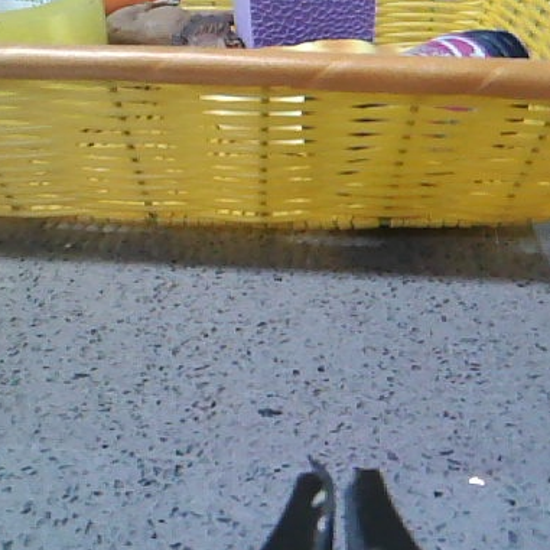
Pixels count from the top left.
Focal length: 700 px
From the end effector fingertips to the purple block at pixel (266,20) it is 0.271 m.
